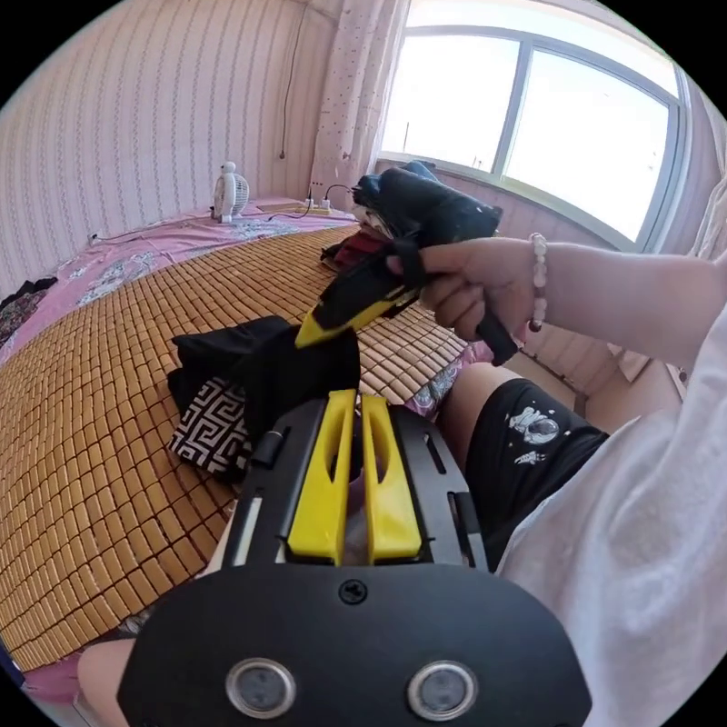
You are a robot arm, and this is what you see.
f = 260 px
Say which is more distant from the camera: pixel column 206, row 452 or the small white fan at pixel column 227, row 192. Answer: The farther one is the small white fan at pixel column 227, row 192.
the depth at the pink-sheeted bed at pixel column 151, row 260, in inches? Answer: Roughly 31.2 in.
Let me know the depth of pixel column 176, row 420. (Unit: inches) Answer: The camera is 12.8 in from pixel column 176, row 420.
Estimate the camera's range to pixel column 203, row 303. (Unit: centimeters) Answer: It's about 57.5 cm away.
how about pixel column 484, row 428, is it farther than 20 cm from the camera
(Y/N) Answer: Y.
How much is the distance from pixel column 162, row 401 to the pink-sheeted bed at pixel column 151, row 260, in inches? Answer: About 33.6 in, straight-line.
